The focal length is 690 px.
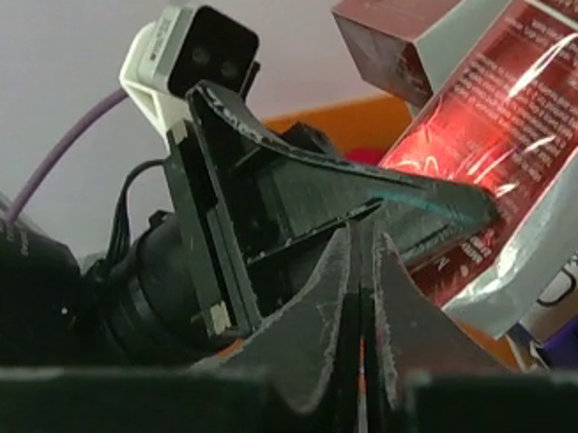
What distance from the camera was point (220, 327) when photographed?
0.762 ft

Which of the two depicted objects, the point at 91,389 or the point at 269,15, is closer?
the point at 91,389

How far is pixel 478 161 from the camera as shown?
0.212 m

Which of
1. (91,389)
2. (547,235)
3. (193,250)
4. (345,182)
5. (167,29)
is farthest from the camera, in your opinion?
(167,29)

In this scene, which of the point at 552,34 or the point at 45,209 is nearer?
the point at 552,34

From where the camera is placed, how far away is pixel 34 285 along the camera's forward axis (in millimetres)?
271

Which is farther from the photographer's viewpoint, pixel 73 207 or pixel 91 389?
pixel 73 207

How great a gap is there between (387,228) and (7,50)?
2.303ft

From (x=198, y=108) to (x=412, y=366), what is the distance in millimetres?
197

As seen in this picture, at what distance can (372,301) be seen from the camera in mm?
103

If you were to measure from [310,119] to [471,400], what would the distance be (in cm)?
74.2

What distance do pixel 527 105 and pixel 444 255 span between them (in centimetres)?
5.3

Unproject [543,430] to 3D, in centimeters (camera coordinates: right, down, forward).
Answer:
(1.2, 1.0, 3.2)

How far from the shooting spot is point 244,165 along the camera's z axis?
0.811 feet

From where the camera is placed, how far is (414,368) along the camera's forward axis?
0.255 feet

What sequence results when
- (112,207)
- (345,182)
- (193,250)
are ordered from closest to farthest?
(345,182) < (193,250) < (112,207)

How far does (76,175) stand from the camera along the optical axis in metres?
0.956

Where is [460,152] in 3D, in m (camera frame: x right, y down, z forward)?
(0.055, -0.020, 0.218)

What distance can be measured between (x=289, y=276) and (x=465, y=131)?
0.248ft

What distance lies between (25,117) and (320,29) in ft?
1.357

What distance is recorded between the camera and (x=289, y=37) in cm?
69.7

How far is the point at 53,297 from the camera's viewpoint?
0.277 metres

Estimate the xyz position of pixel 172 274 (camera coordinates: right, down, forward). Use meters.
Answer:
(-0.043, 0.022, 0.272)
